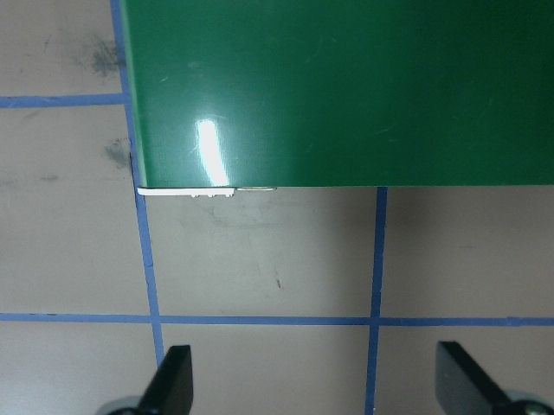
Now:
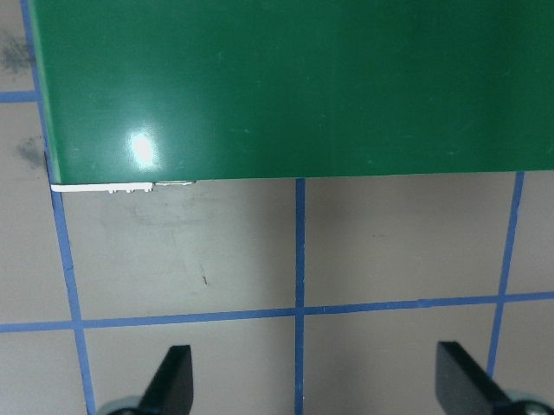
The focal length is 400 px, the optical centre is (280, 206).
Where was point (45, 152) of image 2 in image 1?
[130, 153]
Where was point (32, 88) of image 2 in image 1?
[120, 91]
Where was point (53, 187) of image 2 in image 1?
[139, 190]
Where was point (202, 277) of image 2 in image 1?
[277, 280]
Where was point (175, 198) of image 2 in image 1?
[252, 201]
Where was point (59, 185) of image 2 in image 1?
[145, 189]
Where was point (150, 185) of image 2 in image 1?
[231, 191]
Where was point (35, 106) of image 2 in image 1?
[122, 108]
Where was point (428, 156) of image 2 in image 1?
[534, 164]
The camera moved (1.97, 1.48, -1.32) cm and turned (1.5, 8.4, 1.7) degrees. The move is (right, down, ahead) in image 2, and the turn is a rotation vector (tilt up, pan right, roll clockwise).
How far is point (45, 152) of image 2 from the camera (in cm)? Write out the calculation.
Match in image 1: (130, 153)
Lens distortion: small
Without the rotation = (130, 153) rotated by (-1.5, -8.4, -1.7) degrees = (58, 166)
Parallax in y = 166 - 152 = 14 px
Pixels from centre = 166 - 206 = -40 px
Depth = (focal length · move down - pixels from centre · move ahead) / parallax = (400 · 1.48 - (-40) · (-1.32)) / 14 = (592 - 52.8) / 14 = 539.2 / 14 = 38.5 cm
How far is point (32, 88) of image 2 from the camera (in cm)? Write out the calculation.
Match in image 1: (120, 91)
Lens distortion: small
Without the rotation = (120, 91) rotated by (-1.5, -8.4, -1.7) degrees = (45, 100)
Parallax in x = 45 - 32 = 13 px
Pixels from centre = 45 - 280 = -235 px
Depth = (focal length · move right - pixels from centre · move ahead) / parallax = (400 · 1.97 - (-235) · (-1.32)) / 13 = (788 - 310.2) / 13 = 477.8 / 13 = 36.8 cm
